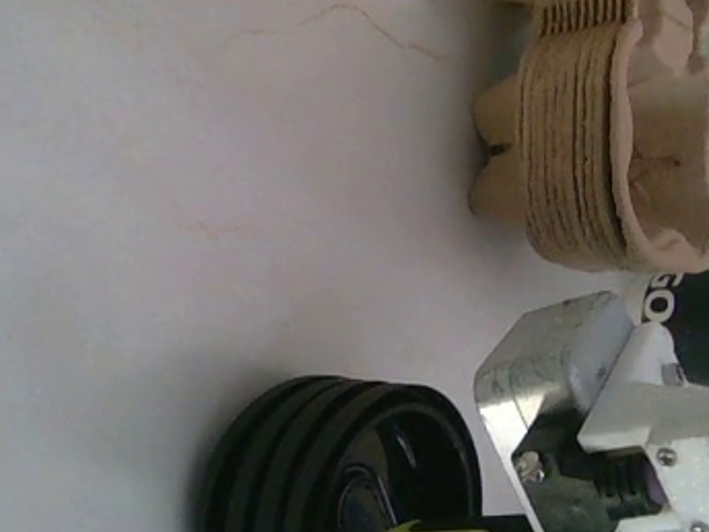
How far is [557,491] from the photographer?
0.552 ft

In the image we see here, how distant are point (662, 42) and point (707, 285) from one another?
0.177m

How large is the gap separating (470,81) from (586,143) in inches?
3.40

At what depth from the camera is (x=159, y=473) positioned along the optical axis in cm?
26.6

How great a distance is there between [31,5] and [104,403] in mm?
121

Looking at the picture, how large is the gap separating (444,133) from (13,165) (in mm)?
199

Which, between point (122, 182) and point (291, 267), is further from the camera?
point (291, 267)

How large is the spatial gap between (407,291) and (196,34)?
0.470 ft

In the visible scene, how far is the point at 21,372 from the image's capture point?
9.13 inches

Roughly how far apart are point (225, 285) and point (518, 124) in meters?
0.141

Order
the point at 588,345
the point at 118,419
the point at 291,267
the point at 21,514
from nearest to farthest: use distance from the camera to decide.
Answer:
the point at 588,345
the point at 21,514
the point at 118,419
the point at 291,267

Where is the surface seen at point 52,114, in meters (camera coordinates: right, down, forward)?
(-0.089, -0.045, 0.234)

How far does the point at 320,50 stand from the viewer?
311mm

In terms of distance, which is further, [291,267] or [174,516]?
[291,267]

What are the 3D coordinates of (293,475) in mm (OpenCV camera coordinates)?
(-19, 63, 254)

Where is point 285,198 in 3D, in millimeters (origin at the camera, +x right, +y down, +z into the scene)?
(-26, -25, 300)

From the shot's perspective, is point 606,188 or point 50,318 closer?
point 50,318

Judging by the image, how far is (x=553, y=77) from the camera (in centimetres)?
32.6

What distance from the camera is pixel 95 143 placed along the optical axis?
245mm

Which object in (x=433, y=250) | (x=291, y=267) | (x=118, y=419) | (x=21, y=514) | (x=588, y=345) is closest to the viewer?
(x=588, y=345)

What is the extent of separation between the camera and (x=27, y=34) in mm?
227

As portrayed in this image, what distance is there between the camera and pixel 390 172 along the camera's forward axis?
342mm

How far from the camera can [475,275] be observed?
0.386 m
